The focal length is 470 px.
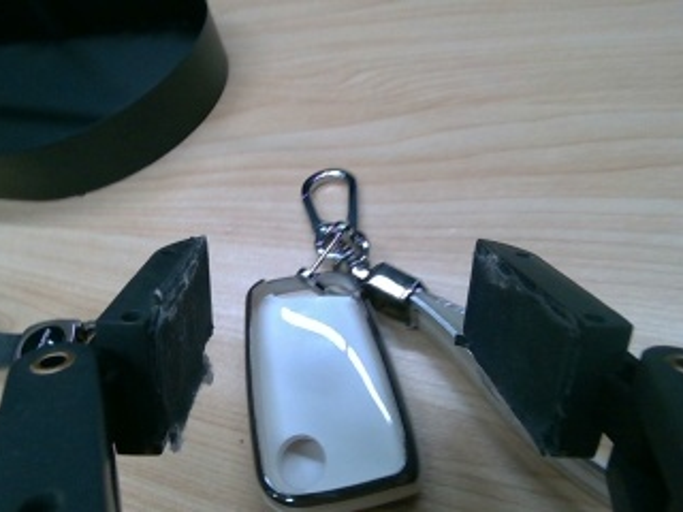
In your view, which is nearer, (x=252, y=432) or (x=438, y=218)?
(x=252, y=432)

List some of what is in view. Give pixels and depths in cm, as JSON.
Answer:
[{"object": "white fob", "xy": [327, 397], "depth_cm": 12.4}]

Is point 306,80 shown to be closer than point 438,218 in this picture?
No

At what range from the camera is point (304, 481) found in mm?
112

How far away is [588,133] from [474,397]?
0.372ft

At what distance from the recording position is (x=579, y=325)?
7.0cm

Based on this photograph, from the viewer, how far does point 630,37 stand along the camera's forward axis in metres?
0.210

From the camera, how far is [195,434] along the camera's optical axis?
0.439 ft

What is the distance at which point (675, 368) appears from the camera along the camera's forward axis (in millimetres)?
67

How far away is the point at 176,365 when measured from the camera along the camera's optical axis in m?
0.076

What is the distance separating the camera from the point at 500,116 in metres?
0.194

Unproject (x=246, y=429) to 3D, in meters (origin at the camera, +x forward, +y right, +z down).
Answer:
(0.133, -0.028, 0.050)

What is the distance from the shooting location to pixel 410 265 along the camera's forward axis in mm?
158

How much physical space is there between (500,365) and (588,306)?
22 millimetres

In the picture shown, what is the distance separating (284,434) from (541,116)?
0.508 feet

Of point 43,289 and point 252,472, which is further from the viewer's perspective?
point 43,289

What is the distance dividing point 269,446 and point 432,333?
0.055 metres

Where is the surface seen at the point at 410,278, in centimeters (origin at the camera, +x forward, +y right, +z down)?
(13.8, 2.0, 0.7)
